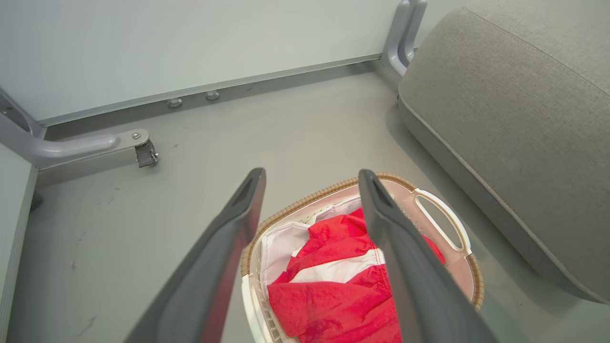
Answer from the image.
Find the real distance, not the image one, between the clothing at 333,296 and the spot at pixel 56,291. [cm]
Approximately 48.0cm.

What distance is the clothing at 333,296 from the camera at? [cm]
Approximately 26.9cm.

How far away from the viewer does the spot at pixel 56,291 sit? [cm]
Approximately 36.9cm.

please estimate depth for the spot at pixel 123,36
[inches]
Approximately 17.1in.

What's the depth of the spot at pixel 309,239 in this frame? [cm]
Approximately 35.0cm.

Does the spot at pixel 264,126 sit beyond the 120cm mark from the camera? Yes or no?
No.

